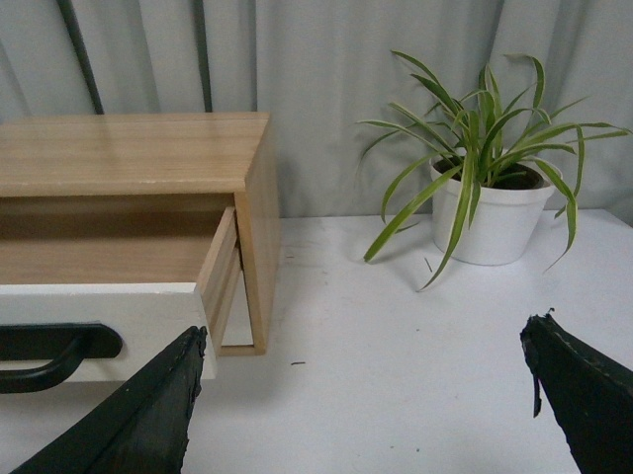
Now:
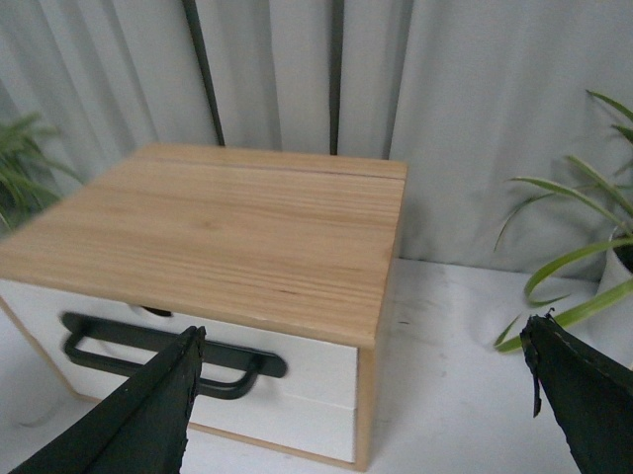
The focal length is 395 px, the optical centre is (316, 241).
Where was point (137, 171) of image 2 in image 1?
[17, 129]
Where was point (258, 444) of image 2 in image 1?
hidden
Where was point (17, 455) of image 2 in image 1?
out of view
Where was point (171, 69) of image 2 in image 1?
[45, 47]
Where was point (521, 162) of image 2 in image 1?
[360, 112]
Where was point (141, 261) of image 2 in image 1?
[33, 168]
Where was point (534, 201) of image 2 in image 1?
[376, 144]
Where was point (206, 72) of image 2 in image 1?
[81, 53]
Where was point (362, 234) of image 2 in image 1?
[234, 141]
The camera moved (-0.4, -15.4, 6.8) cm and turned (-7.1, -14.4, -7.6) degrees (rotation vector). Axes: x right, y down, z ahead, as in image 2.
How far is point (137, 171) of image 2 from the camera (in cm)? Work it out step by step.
In image 1: (17, 129)
Lens distortion: small
With the camera's turn undone = (17, 129) rotated by (7.1, 14.4, 7.6) degrees = (159, 64)
Shift in y = 64 − 171 = -107 px
Pixels from centre = 64 − 241 = -177 px
Depth = (focal length × move down − pixels from centre × move ahead) / shift = (395 × (-15.4) − (-177) × 6.8) / (-107) = (-6083 − (-1203.6)) / (-107) = -4879.4 / (-107) = 45.6 cm
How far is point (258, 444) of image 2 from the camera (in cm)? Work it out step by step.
In image 1: hidden, so can't triangulate
Depth by eye ≈ 40.1 cm
